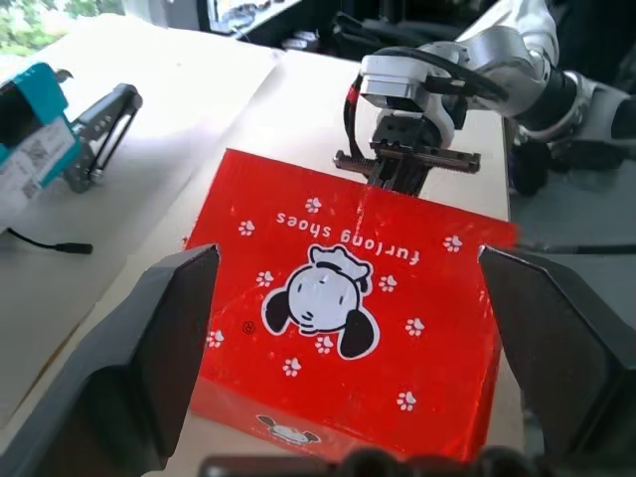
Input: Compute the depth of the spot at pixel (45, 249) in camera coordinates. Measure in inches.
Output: 15.6 inches.
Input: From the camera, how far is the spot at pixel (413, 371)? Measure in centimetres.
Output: 23.2 centimetres.
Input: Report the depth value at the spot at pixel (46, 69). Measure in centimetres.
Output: 33.3 centimetres.
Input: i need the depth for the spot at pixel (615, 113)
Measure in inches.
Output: 14.5 inches.
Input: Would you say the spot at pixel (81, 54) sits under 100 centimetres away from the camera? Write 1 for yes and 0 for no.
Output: 1
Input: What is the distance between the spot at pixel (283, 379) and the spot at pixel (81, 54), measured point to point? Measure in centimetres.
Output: 68.1 centimetres.
